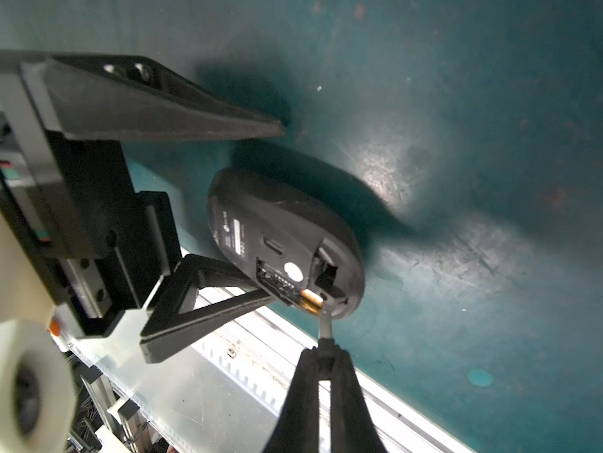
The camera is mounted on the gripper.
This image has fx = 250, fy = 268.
Prompt: Find the real distance, not the image one, between pixel (x=555, y=436) and pixel (x=148, y=43). Give it in inches.
Response: 11.5

Prompt: Depth reading at pixel (x=449, y=254), in inches?
Response: 4.4

Prompt: What depth does the camera see pixel (x=573, y=261) at, in inches?
Response: 3.5

Prompt: how far away is pixel (x=315, y=51) from the camera in this shot
Give it in inches.
Response: 4.2

Prompt: please estimate depth for pixel (x=555, y=436)
Give it in inches.
Response: 4.7

Prompt: What's the range from the camera to pixel (x=156, y=404), in inches?
Response: 17.7

Prompt: checking depth order, pixel (x=148, y=43) or pixel (x=424, y=184) nearer the camera?
Response: pixel (x=424, y=184)

